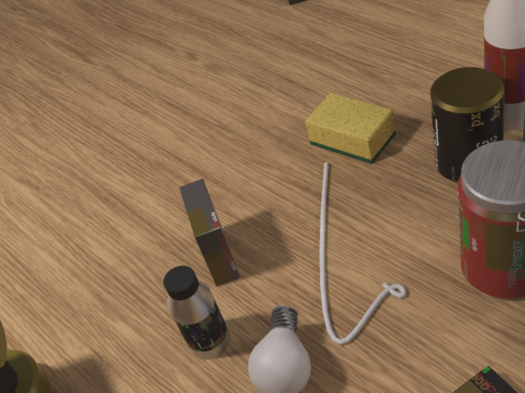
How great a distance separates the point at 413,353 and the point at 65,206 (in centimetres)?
48.4

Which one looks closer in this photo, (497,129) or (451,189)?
(497,129)

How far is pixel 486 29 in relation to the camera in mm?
763

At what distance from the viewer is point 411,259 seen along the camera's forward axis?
0.737m

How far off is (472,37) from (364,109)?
22.9 cm

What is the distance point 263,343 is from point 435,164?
1.006 feet

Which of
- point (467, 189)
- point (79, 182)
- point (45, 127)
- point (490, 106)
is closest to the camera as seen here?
point (467, 189)

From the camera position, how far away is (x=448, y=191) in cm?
79.1

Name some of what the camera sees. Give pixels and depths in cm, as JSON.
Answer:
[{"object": "can", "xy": [465, 116], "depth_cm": 71.9}, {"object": "sponge", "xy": [351, 128], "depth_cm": 83.8}]

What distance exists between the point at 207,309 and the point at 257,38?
54.8 centimetres

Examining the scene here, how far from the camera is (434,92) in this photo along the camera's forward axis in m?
0.741

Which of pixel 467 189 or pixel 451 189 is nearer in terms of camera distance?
pixel 467 189

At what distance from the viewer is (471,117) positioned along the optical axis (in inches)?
28.28

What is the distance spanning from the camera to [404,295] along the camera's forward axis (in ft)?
2.312

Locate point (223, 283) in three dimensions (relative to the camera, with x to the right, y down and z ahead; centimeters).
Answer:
(-4.2, 9.4, 76.9)

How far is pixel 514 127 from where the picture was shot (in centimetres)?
83.0

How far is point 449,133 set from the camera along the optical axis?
74.4 centimetres

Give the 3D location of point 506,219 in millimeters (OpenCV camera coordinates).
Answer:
(204, 20, 599)
